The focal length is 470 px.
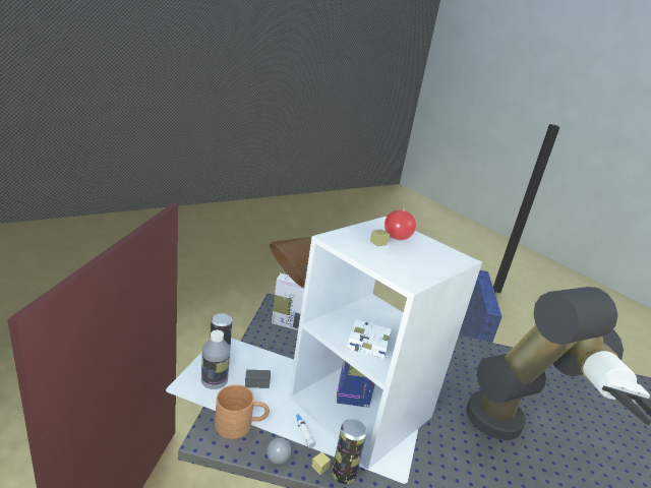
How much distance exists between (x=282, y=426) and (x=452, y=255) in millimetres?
545

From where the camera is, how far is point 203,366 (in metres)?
1.138

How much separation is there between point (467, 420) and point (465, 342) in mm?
345

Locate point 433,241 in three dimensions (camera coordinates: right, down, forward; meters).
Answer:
(0.241, -0.006, 1.053)

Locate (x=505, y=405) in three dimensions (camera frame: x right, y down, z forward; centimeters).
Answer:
(43.0, 38.6, 113.3)

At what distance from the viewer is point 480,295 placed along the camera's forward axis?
2312mm

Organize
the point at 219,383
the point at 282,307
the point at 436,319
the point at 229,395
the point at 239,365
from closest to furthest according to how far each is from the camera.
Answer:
the point at 436,319 → the point at 229,395 → the point at 219,383 → the point at 239,365 → the point at 282,307

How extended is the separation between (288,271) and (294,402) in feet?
1.052

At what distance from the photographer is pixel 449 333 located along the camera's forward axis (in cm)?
102.4

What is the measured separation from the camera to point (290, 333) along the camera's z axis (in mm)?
1401

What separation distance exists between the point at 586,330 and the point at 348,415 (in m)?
0.553

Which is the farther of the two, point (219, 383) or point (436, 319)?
point (219, 383)

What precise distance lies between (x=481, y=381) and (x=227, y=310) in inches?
74.38

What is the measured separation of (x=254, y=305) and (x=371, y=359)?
1.957 meters

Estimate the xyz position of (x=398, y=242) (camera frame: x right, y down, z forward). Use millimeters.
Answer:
(157, -3, 1020)

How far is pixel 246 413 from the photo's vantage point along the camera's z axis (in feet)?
3.340

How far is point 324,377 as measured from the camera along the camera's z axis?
4.052 ft

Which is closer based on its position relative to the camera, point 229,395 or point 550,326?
point 550,326

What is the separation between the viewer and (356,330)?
3.367ft

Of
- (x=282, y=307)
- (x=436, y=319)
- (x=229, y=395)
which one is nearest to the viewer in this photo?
(x=436, y=319)

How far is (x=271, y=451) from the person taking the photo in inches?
38.30

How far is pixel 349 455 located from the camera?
93.3 centimetres
